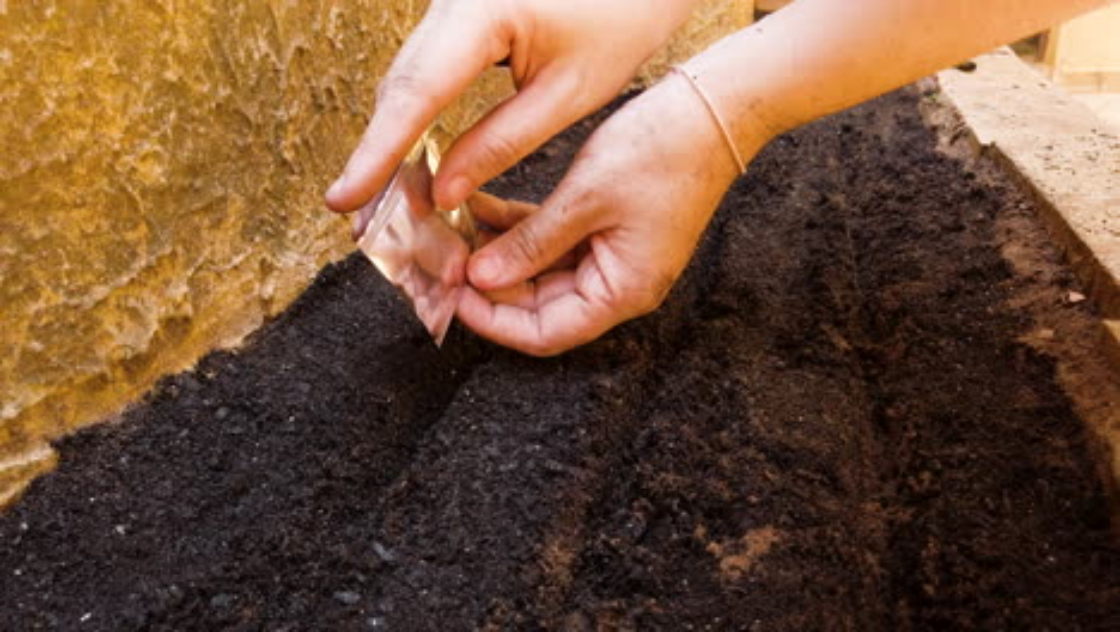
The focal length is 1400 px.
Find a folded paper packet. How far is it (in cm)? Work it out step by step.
Position in the image: (420, 240)
Opposite edges: (400, 163), (441, 343)
Apparent span = √((441 - 400)² + (343 - 163)²) = 185 px
True span ≈ 7.2 cm
Depth = focal length · true span / apparent span = 1400 · 7.2 / 185 = 54.5 cm
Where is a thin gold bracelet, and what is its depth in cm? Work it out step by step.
Position in the image: (714, 116)
Opposite edges: (680, 65), (745, 171)
Apparent span = √((745 - 680)² + (171 - 65)²) = 124 px
True span ≈ 4.9 cm
Depth = focal length · true span / apparent span = 1400 · 4.9 / 124 = 55.3 cm
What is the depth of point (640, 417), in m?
0.576
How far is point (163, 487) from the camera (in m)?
0.529
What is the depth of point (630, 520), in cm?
51.6
